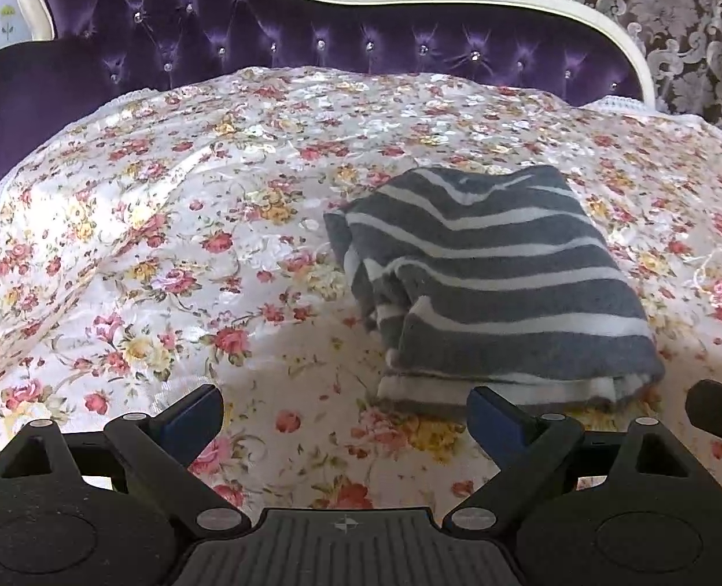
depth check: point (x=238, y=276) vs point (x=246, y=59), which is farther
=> point (x=246, y=59)
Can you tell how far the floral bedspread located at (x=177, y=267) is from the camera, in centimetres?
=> 28.3
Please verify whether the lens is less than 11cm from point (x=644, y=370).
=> no
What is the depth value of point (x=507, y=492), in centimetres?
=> 6.7
